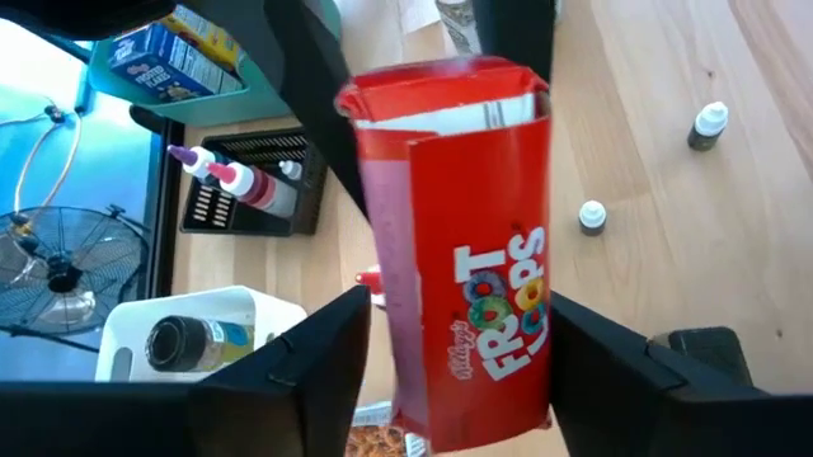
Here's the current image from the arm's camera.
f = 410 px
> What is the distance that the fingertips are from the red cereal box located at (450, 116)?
5.7 cm.
